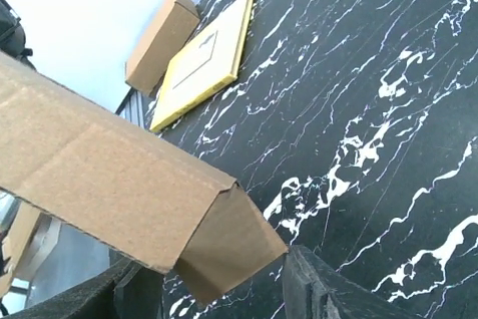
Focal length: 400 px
The gripper's remaining advance to be level with the thin brown corrugated-cardboard paper box located at (1, 126) is 7 mm.
Compared with the fingertips, the thin brown corrugated-cardboard paper box located at (1, 126) sits off to the side by 59 mm left.
